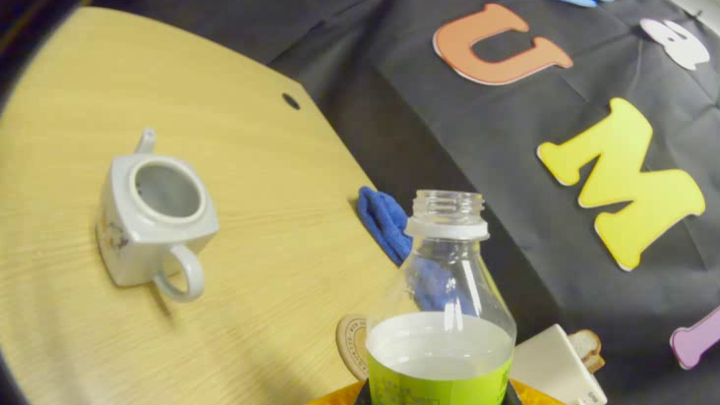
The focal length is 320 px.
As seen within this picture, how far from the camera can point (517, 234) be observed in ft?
1.910

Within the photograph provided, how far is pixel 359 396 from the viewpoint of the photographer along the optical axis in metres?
0.109

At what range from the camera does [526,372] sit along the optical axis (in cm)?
39.3

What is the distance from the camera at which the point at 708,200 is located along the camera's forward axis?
1.272ft

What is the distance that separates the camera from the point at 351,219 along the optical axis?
1.665ft

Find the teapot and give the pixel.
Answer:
(150, 225)

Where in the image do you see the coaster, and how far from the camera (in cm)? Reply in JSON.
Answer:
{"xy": [352, 342], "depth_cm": 26.5}

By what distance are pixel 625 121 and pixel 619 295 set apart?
0.470 m

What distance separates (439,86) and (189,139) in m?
0.615

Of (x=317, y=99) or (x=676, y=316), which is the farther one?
(x=317, y=99)

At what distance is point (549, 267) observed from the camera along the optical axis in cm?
54.0

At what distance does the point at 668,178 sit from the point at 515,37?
58.6cm

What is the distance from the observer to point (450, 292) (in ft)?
0.339

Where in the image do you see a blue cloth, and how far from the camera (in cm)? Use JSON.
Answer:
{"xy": [388, 225], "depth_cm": 49.6}

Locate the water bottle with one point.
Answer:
(442, 357)

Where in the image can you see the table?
(106, 357)

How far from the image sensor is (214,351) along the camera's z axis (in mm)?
171

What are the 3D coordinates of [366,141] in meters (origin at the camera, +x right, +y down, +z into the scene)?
(0.010, -0.175, 0.781)

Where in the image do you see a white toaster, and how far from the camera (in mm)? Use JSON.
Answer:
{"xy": [565, 366], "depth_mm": 338}

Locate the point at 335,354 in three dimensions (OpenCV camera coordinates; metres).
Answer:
(-0.028, 0.148, 0.247)

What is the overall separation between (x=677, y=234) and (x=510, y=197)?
41.1 cm

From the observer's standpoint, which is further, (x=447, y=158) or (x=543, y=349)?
(x=447, y=158)
